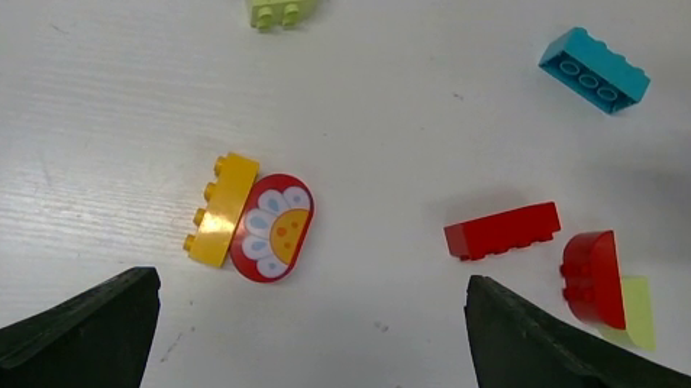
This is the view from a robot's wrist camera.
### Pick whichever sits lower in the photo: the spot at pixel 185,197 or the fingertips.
The fingertips.

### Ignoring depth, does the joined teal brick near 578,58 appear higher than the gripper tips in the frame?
Yes.

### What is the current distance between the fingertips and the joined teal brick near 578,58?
Around 29.7 cm.

